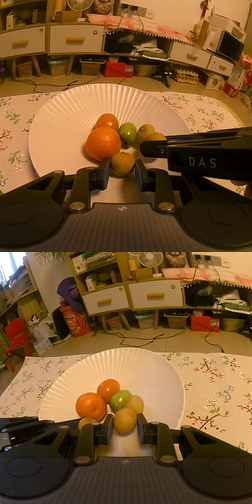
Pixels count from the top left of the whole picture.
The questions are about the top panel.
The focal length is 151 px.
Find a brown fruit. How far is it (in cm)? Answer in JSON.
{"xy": [145, 131], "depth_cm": 19.5}
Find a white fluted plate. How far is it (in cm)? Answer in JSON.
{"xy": [70, 118], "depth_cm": 20.3}
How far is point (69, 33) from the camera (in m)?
0.789
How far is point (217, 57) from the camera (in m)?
1.154
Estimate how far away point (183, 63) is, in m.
1.147
